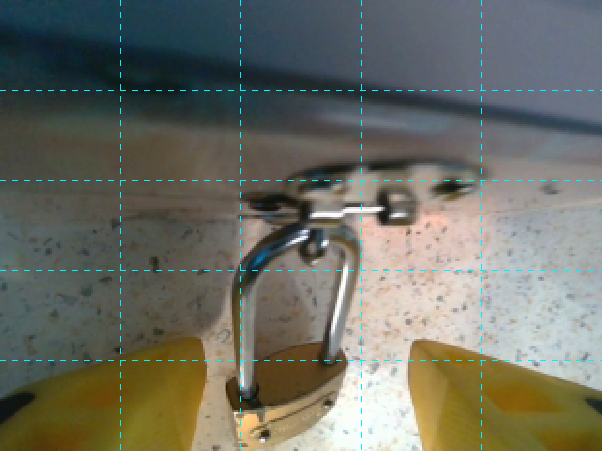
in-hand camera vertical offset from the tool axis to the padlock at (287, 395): 0.3 inches down
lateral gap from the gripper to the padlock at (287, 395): 0.2 inches left
